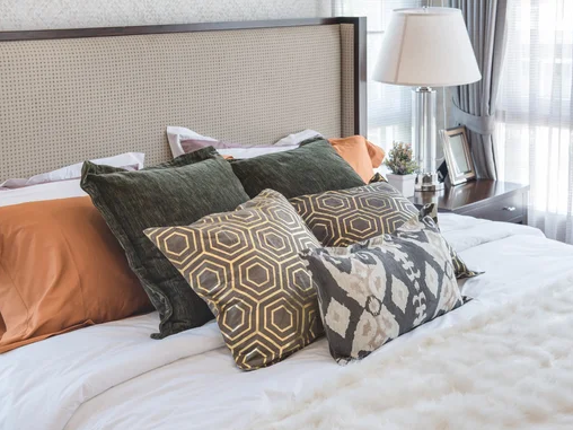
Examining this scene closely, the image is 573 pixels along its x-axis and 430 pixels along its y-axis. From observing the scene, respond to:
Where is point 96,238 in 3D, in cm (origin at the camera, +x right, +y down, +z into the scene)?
(-50, 6, 207)

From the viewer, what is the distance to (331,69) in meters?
3.28

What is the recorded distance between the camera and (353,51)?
328cm

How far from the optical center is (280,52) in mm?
3068

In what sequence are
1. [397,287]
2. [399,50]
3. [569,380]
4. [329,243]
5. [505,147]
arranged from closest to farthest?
1. [569,380]
2. [397,287]
3. [329,243]
4. [399,50]
5. [505,147]

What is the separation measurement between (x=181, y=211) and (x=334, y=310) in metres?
0.53

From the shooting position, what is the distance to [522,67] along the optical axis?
12.0 ft

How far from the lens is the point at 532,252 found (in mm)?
2555

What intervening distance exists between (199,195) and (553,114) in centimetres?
210

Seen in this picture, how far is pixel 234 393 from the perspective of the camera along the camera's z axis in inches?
64.7

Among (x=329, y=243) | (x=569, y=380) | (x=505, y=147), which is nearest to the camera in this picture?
(x=569, y=380)

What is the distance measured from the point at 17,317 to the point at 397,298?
3.13 feet

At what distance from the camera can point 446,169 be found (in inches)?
148

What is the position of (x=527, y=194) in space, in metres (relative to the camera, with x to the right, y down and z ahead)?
(1.12, -0.09, 3.61)

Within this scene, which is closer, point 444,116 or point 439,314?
point 439,314

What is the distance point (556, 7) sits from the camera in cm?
347

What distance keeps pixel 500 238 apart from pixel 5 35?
1.74 meters

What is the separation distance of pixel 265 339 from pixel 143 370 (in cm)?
28

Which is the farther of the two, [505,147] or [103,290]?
[505,147]

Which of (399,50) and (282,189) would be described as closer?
(282,189)

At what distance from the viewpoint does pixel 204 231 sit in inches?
75.3

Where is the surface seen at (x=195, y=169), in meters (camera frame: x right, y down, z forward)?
(-0.26, -0.13, 2.22)

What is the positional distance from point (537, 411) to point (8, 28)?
6.25 ft
